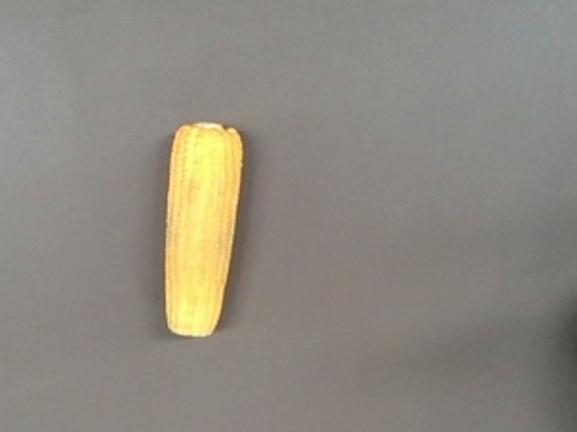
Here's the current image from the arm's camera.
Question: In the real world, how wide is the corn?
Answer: Roughly 4.9 cm.

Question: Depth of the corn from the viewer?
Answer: Roughly 52.2 cm.

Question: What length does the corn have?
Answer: Roughly 15.5 cm.

